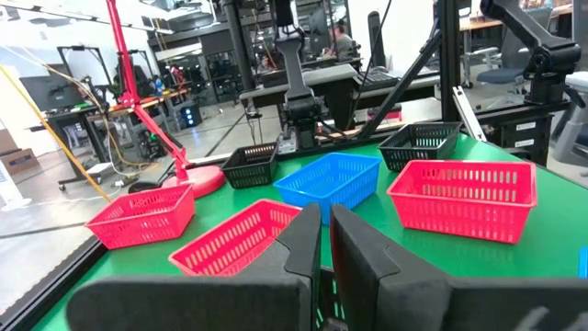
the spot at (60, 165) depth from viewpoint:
179.1 inches.
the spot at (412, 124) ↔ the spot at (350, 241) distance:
24.6 inches.
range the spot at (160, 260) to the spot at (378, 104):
36.5 inches.
